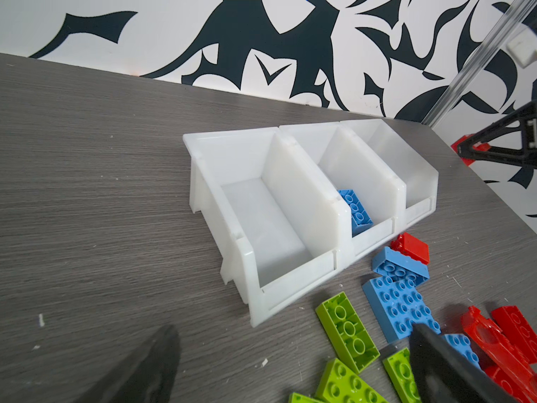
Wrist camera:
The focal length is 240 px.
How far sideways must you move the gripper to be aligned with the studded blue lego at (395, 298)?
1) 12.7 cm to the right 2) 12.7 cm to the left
1
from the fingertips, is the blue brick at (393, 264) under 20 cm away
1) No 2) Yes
1
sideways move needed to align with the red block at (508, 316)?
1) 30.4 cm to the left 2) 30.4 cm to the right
2
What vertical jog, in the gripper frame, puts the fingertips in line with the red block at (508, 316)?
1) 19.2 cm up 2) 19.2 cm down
2
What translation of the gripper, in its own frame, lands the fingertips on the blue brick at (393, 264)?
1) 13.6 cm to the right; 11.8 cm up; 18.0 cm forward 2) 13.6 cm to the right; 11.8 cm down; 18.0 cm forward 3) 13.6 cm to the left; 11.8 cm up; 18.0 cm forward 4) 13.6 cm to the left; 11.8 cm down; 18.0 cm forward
2
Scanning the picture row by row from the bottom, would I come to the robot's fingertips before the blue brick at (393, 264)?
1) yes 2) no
1
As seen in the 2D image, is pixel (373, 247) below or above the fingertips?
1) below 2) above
2
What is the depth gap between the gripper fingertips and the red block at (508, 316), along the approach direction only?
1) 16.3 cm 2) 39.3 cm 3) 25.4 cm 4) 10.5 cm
1
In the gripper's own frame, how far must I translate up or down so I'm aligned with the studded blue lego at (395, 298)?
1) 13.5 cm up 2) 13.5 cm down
2
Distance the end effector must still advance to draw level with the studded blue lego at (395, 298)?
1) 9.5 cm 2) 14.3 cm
2
